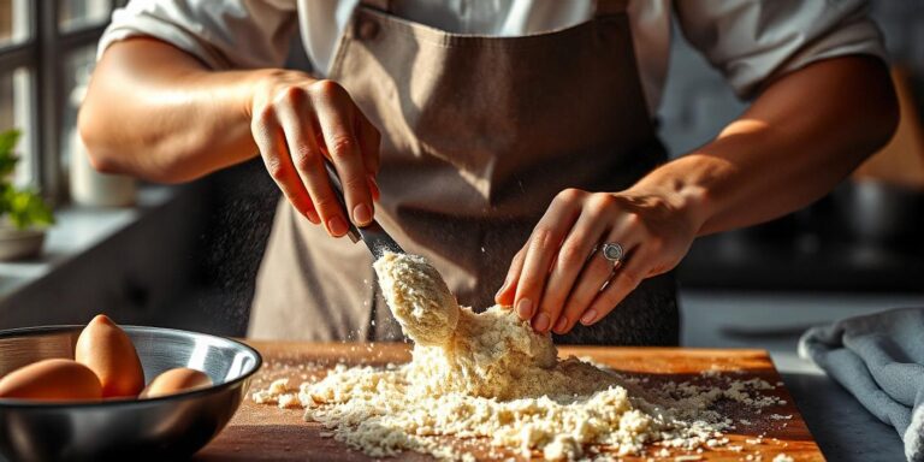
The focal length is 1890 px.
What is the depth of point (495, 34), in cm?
160.0
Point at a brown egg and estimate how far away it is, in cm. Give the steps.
Location: (110, 357)
Edge pixels: (89, 324), (134, 395)
Apparent span = sqrt((134 - 89)^2 + (395 - 324)^2) = 84 px
Physical span ≈ 5.6 cm
Distance from the camera = focal length * physical span / apparent span = 1890 * 5.6 / 84 = 126.0 cm
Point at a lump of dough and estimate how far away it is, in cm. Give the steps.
Location: (418, 297)
Edge pixels: (386, 253), (448, 341)
Apparent span = sqrt((448 - 386)^2 + (341 - 253)^2) = 108 px
Physical span ≈ 7.9 cm
Distance from the camera = focal length * physical span / apparent span = 1890 * 7.9 / 108 = 138.2 cm
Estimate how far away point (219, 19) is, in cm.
160.0
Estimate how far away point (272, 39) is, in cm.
165.3
